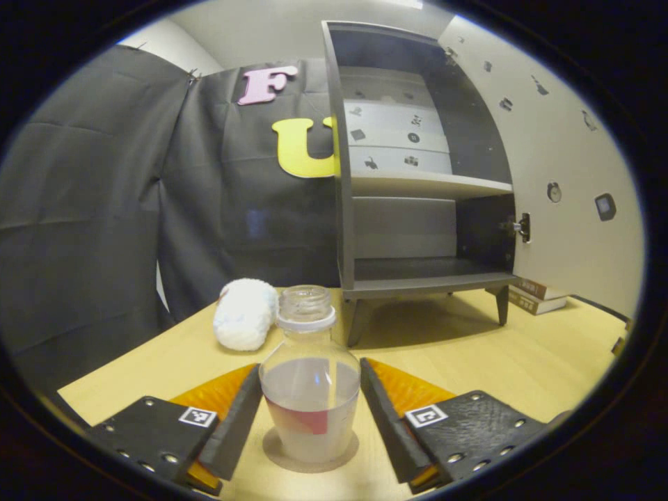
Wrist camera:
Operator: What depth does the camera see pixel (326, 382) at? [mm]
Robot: 98
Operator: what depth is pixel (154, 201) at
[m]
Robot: 0.70
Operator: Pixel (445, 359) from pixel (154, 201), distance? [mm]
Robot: 1146
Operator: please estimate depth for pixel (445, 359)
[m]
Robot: 0.33
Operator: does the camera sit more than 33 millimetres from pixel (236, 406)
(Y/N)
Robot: Y
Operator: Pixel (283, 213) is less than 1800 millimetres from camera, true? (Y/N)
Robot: Y
